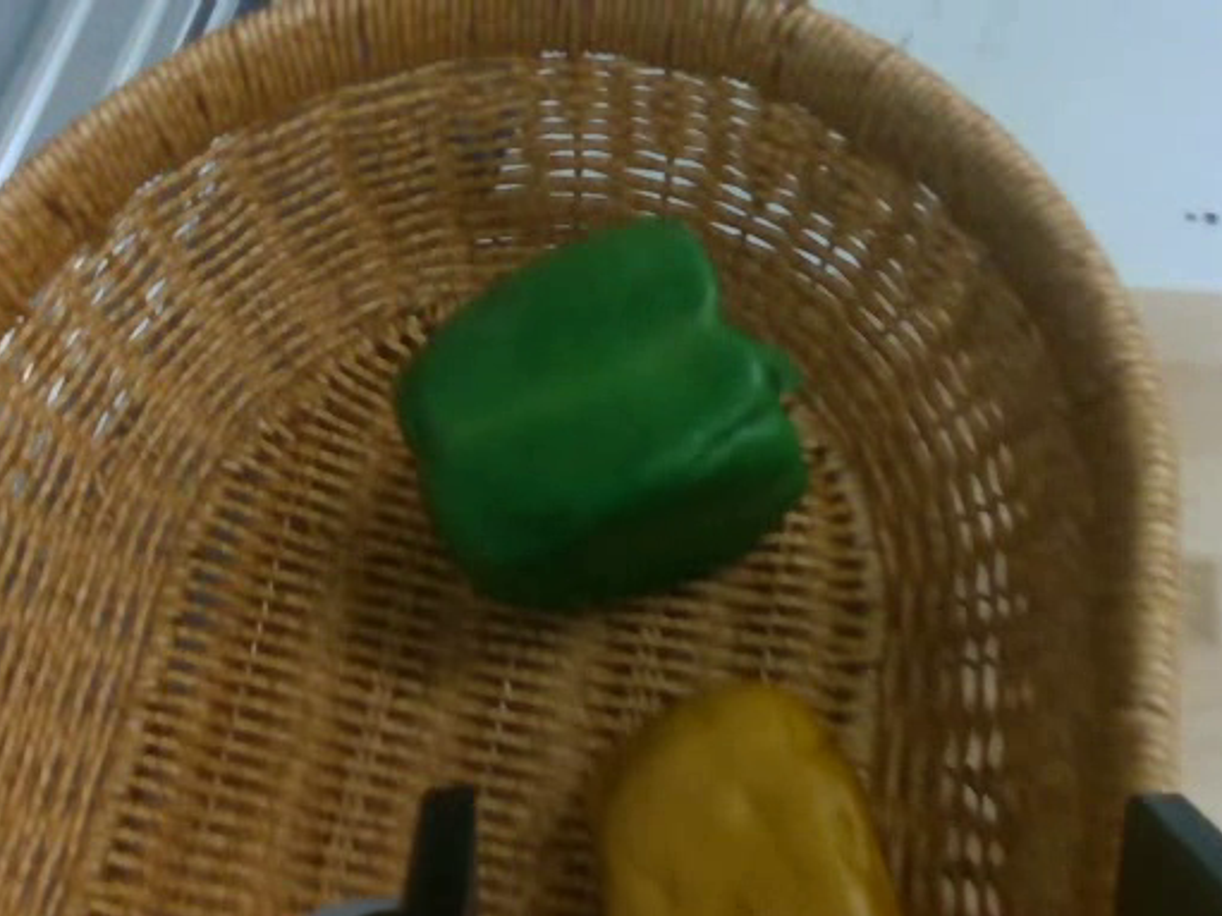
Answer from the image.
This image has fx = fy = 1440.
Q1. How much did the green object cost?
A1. Can't tell from the photo.

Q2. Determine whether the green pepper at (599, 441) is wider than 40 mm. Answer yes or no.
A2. Yes.

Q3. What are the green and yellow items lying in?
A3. A brown woven basket.

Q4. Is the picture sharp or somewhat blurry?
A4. Somewhat blurry.

